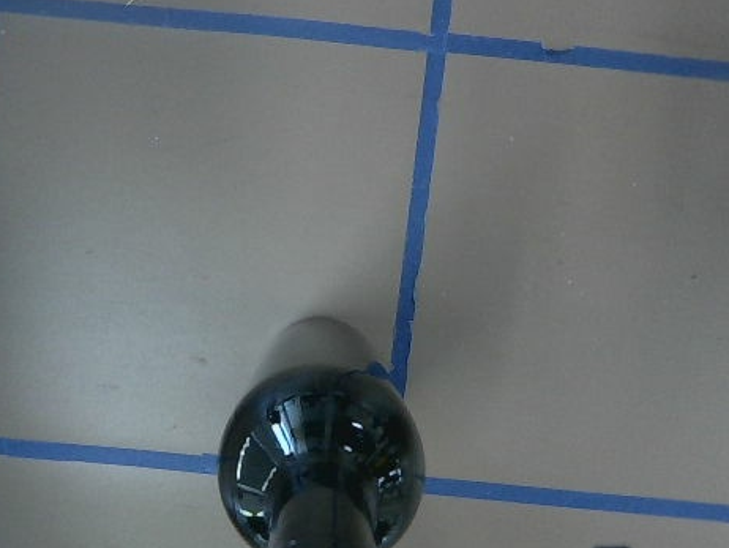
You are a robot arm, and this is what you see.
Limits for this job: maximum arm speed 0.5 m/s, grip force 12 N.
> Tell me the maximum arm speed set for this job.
0.5 m/s
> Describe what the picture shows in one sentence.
A dark, glossy bottle-like object is seen from above on a flat grey-brown surface marked with crossing lines of tape.
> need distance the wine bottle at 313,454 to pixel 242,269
183mm
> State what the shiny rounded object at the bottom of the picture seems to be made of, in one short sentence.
It seems to be made of dark glass.
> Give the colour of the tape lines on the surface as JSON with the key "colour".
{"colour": "blue"}
